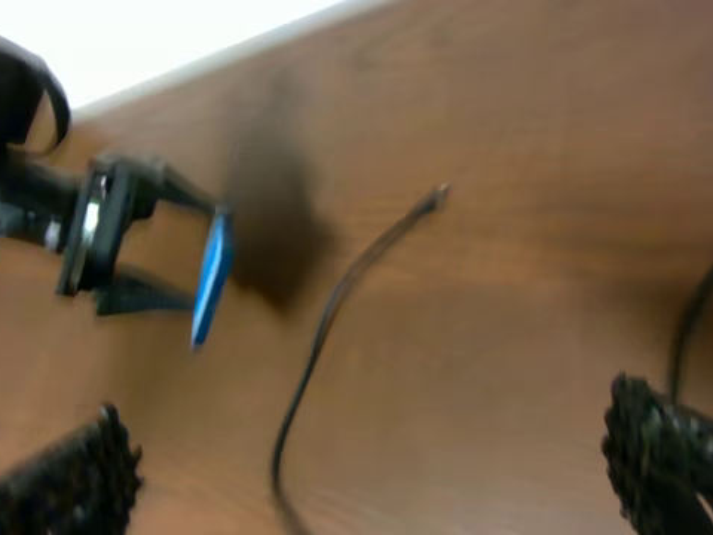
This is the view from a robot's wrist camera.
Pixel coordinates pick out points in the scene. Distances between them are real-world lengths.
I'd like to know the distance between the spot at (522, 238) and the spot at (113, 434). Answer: Approx. 0.275 m.
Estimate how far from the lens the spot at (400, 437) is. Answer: Approx. 0.299 m.
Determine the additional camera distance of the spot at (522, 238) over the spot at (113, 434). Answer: Approx. 0.225 m.
